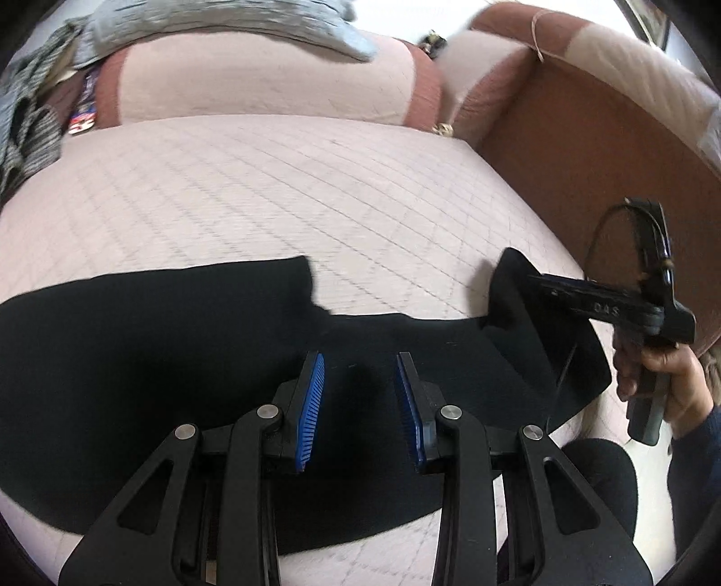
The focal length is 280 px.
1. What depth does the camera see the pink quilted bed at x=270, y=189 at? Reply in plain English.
The camera is 0.260 m from the pink quilted bed at x=270, y=189.
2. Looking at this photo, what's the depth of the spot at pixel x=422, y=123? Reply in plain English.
Around 0.544 m.
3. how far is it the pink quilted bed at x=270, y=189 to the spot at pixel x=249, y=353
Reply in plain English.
About 0.193 m, straight-line.
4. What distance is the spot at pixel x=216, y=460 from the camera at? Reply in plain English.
It's 0.062 m away.
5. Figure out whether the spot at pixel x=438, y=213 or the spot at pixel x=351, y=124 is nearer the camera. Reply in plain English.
The spot at pixel x=438, y=213 is nearer the lens.
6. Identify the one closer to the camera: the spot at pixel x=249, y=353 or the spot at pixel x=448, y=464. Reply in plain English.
Pretty sure it's the spot at pixel x=448, y=464.
